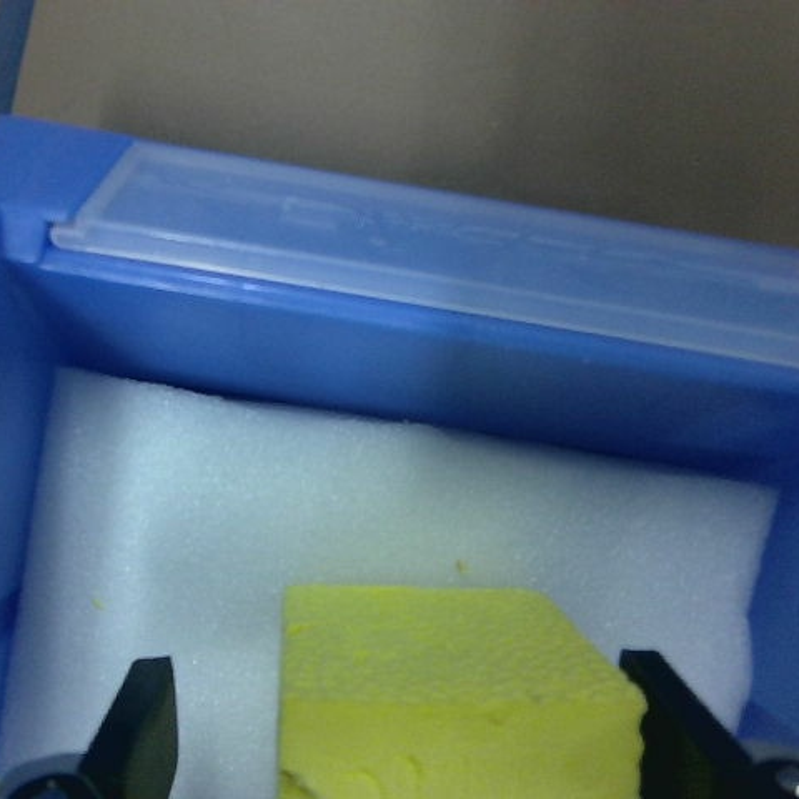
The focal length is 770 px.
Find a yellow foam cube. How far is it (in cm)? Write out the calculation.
Pixel: (423, 691)
Edges: (282, 692), (640, 692)
Size in pixels = 640 - 282 = 358 px
Real size ≈ 5.8 cm
Depth = focal length * real size / size in pixels = 770 * 5.8 / 358 = 12.5 cm
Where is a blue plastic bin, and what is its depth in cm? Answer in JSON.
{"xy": [210, 273], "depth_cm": 13.9}
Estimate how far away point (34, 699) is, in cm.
17.4
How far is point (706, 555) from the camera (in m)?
0.179
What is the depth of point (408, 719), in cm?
11.9
